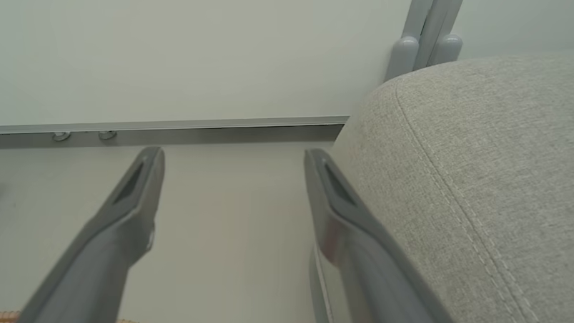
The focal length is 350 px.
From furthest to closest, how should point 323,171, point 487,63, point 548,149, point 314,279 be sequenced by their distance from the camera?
point 314,279, point 487,63, point 548,149, point 323,171

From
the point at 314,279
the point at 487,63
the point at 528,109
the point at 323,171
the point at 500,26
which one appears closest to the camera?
the point at 323,171

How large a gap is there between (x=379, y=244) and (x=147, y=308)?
1.619ft

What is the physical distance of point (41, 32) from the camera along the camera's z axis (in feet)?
1.584

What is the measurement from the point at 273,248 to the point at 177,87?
314mm

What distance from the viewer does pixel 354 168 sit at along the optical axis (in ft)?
1.046

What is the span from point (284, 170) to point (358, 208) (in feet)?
1.946

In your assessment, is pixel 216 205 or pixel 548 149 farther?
pixel 216 205

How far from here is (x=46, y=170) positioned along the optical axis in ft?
2.077

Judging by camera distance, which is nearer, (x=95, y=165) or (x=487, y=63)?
(x=487, y=63)

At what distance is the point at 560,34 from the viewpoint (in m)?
0.611

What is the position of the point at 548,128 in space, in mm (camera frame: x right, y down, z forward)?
(164, -22, 249)

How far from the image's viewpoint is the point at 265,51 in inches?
22.28

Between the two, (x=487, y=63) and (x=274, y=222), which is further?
(x=274, y=222)

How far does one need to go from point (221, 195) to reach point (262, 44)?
0.272m

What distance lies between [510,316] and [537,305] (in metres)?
0.013

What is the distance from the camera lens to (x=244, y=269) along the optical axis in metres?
0.535

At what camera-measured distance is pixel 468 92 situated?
288 millimetres

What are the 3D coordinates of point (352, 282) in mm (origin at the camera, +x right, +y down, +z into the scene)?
(13, 25, 78)

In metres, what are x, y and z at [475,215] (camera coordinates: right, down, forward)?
(0.106, 0.030, 0.224)

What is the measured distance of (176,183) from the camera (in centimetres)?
63.7

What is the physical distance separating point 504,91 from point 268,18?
0.350m

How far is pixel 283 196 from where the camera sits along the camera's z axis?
638 millimetres
